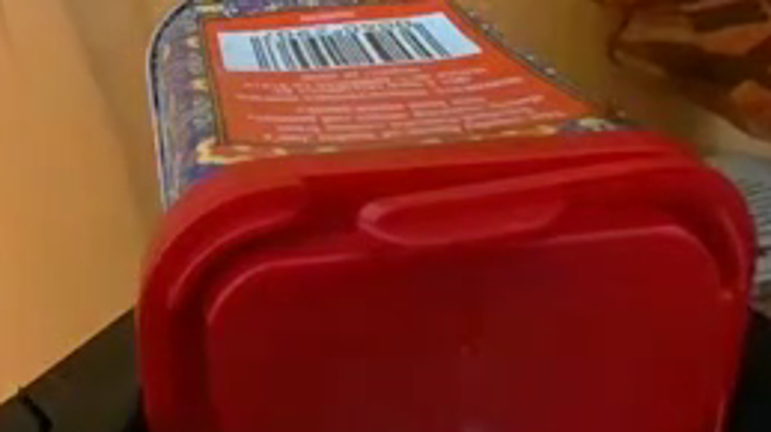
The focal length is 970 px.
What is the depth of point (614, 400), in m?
0.07
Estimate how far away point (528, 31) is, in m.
0.18
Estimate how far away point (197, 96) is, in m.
0.09
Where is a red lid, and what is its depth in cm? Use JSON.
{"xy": [445, 400], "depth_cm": 6.9}
